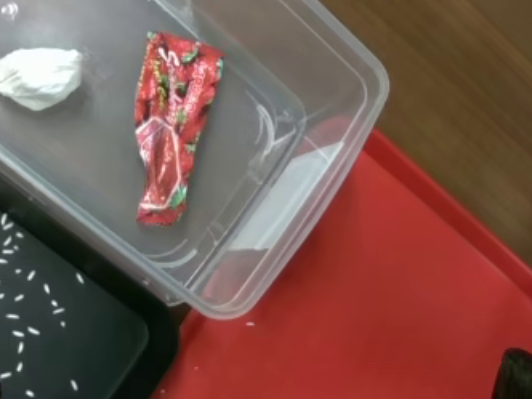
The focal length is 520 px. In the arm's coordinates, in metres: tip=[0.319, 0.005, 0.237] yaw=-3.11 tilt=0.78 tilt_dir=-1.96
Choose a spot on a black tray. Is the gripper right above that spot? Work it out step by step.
Black tray: pixel (111, 351)
Where the gripper would land: (93, 335)
Offset right in the image ~ 0.012 m
Offset up in the image ~ -0.009 m
Image right, in the arm's axes = (cos(yaw), sin(yaw)) = (cos(-3.11), sin(-3.11)) = (-1.000, -0.032)
Image up, in the arm's axes = (-sin(yaw), cos(yaw)) = (0.032, -1.000)
Move = offset right * image right + offset up * image up = 0.012 * (-1.000, -0.032) + (-0.009) * (0.032, -1.000) = (-0.012, 0.009) m
New position = tip + move = (0.319, 0.005) + (-0.012, 0.009) = (0.307, 0.014) m
Length of the move = sqrt((-0.012)**2 + 0.009**2) = 0.015 m
Lined up (within 0.02 m)? 0.015 < 0.02, so yes
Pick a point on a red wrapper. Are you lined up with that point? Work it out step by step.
Red wrapper: pixel (183, 68)
Where the gripper would land: (93, 335)
Offset right in the image ~ 0.046 m
Offset up in the image ~ 0.181 m
Image right, in the arm's axes = (cos(yaw), sin(yaw)) = (cos(-3.11), sin(-3.11)) = (-1.000, -0.032)
Image up, in the arm's axes = (-sin(yaw), cos(yaw)) = (0.032, -1.000)
Move = offset right * image right + offset up * image up = 0.046 * (-1.000, -0.032) + 0.181 * (0.032, -1.000) = (-0.040, -0.182) m
New position = tip + move = (0.319, 0.005) + (-0.040, -0.182) = (0.279, -0.177) m
Length of the move = sqrt((-0.040)**2 + (-0.182)**2) = 0.186 m
Lined up (within 0.02 m)? 0.186 >= 0.02, so no
